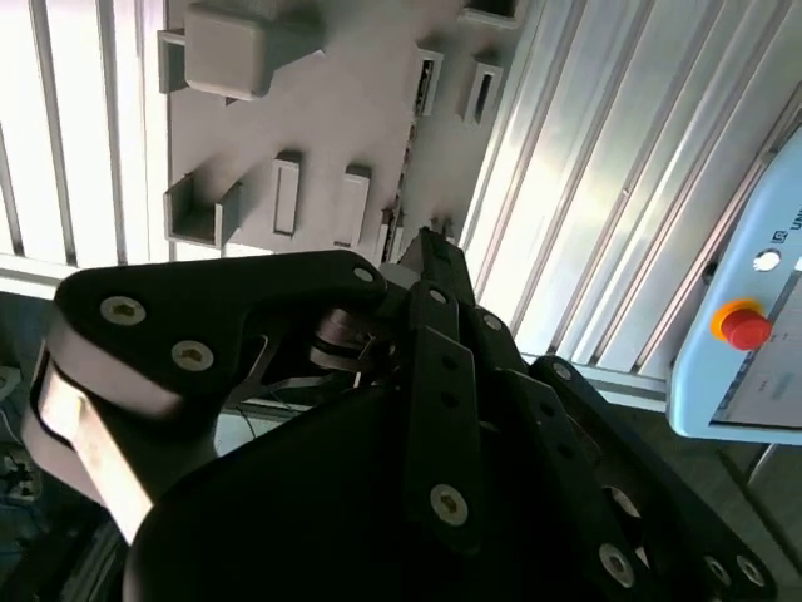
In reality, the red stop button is 28 mm wide.
